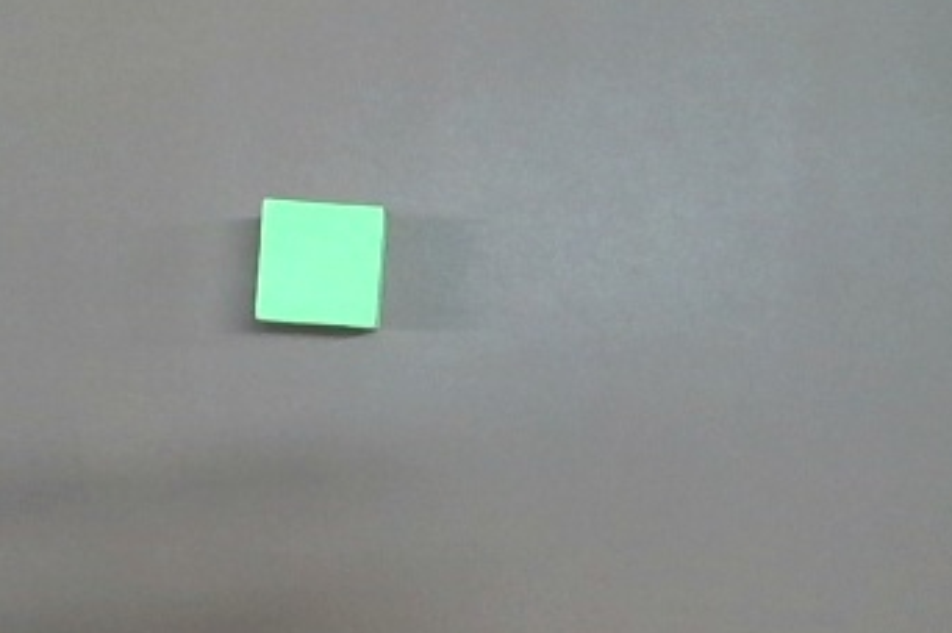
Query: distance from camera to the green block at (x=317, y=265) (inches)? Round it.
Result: 21in
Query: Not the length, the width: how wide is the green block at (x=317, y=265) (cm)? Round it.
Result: 6cm
